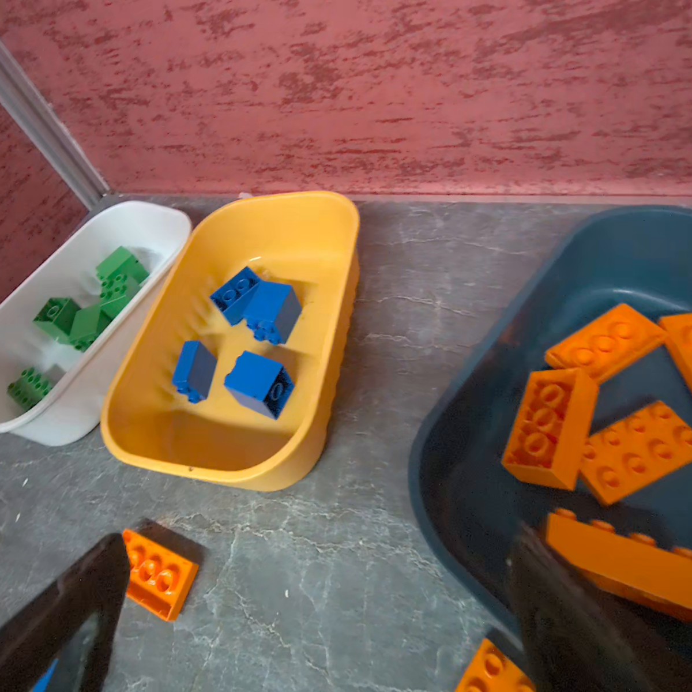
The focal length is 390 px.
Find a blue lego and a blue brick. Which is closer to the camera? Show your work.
Blue lego: pixel (259, 383), depth ~ 29.1 cm
Blue brick: pixel (232, 296), depth ~ 36.6 cm
Compare the depths: 29.1 < 36.6
Closer to the camera: blue lego
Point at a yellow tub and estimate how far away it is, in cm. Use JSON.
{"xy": [286, 234], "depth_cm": 38.8}
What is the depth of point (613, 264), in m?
0.27
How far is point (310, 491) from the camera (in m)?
0.27
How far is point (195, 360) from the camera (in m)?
0.33
